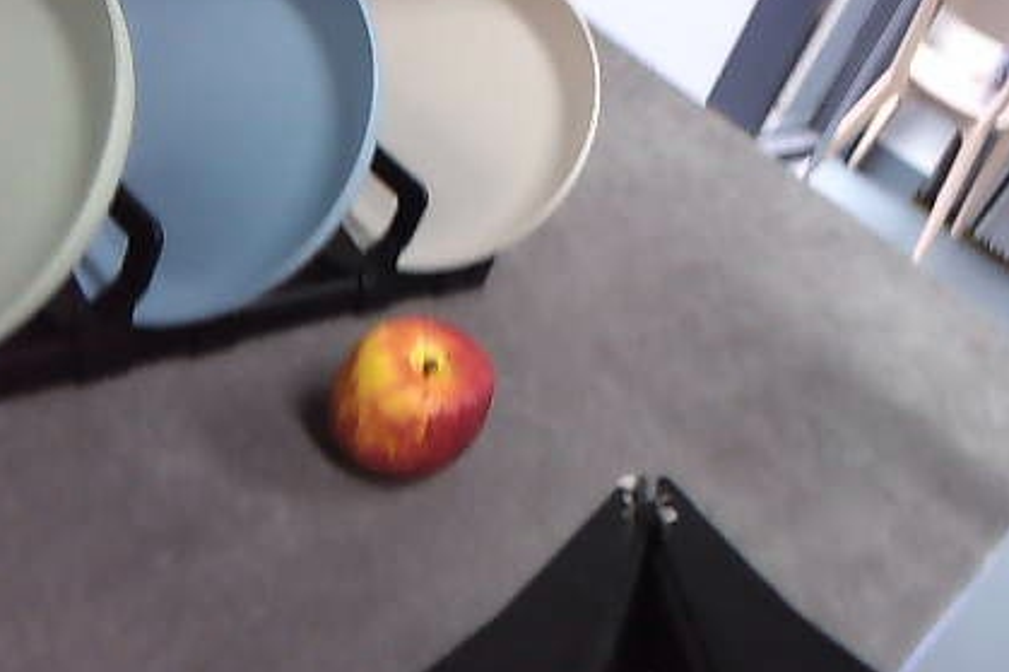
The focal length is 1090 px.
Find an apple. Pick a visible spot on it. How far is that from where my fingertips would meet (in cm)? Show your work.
Where the fingertips would meet: at (645, 517), depth ≈ 13.3 cm
Apple: at (412, 396), depth ≈ 48.7 cm
Ahead = object depth - fingertip depth = 48.7 - 13.3 = 35.4 cm
Right of the fingertips ≈ -10.4 cm
Down from the fingertips ≈ 1.8 cm
Distance = √(ahead² + right² + down²) = √(35.4² + (-10.4)² + 1.8²) = 36.9 cm
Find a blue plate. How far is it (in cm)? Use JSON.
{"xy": [251, 30], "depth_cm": 53.8}
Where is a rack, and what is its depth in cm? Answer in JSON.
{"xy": [80, 340], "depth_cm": 48.0}
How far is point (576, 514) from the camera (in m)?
0.56
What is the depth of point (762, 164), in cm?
108.4
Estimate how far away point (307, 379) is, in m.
0.56
